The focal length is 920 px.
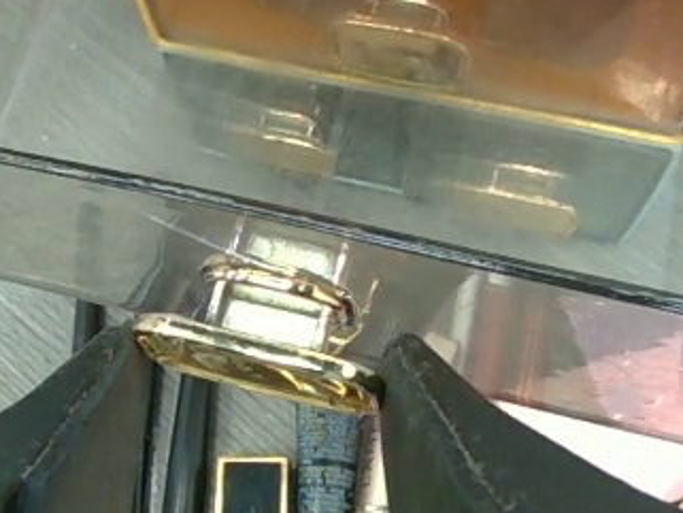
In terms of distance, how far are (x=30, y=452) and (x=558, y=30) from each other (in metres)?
0.181

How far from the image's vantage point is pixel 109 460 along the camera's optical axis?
11.0cm

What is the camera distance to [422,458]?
10.3 cm

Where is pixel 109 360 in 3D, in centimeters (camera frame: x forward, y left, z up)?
(12.4, 3.2, -1.4)

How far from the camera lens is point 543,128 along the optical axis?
10.66 inches

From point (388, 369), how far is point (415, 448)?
2.4cm

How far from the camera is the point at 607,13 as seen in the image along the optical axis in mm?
222

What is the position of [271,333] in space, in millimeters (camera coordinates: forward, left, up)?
(136, 11, -11)

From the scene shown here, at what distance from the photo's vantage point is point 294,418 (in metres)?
0.322

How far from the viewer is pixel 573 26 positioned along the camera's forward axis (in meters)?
0.229

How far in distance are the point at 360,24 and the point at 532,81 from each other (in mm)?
49

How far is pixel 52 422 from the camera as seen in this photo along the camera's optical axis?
3.97 inches

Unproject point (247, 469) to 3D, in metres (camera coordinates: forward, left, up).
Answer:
(0.294, 0.030, -0.068)

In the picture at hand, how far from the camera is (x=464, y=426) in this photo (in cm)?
10.2

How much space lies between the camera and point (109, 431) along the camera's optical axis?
0.111 m
